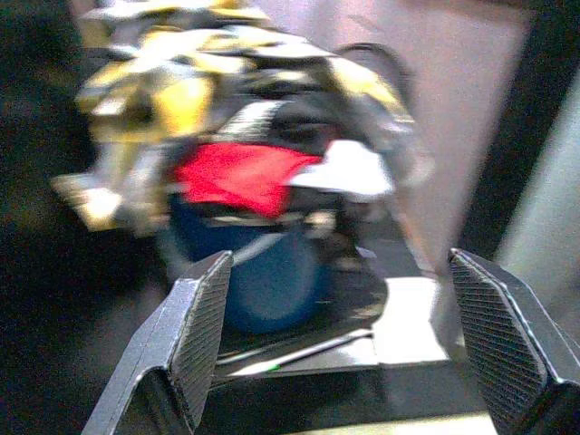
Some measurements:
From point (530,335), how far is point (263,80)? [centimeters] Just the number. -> 38.5
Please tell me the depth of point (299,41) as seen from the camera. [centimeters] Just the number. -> 42.3
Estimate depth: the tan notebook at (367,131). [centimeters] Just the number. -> not in view
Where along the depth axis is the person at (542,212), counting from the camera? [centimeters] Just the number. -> no person in this image
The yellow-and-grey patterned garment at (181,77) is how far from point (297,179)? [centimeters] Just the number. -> 13.9
